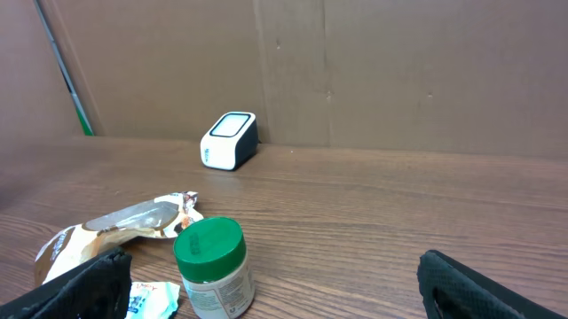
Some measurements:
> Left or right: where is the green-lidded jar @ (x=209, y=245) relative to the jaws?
Easy: left.
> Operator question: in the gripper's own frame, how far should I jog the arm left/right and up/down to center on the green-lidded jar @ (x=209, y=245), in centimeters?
The gripper should go 6.7 cm to the left and 11.3 cm down.
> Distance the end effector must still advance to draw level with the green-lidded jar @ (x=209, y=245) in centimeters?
Roughly 13.6 cm ahead of the tips.
